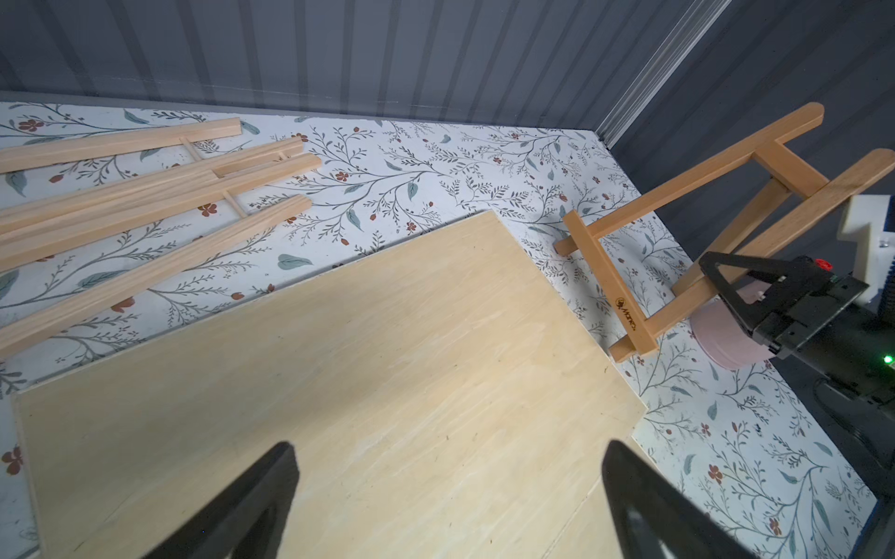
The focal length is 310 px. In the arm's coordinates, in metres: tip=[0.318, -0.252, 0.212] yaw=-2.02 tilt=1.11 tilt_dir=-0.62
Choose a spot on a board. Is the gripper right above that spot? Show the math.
Board: at (445, 397)
Going straight down, the gripper lands at: (370, 491)
Offset right in the image ≈ 0.060 m
Offset up in the image ≈ 0.071 m
Image right, in the arm's axes = (cos(yaw), sin(yaw)) = (cos(-2.02), sin(-2.02)) = (-0.434, -0.901)
Image up, in the arm's axes = (-sin(yaw), cos(yaw)) = (0.901, -0.434)
Move = offset right × image right + offset up × image up = 0.060 × (-0.434, -0.901) + 0.071 × (0.901, -0.434) = (0.038, -0.085) m
New position = tip + move = (0.318, -0.252) + (0.038, -0.085) = (0.356, -0.337) m
Distance to move = √(0.038² + (-0.085)²) = 0.093 m
Lined up (within 0.02 m)? 0.093 ≥ 0.02, so no
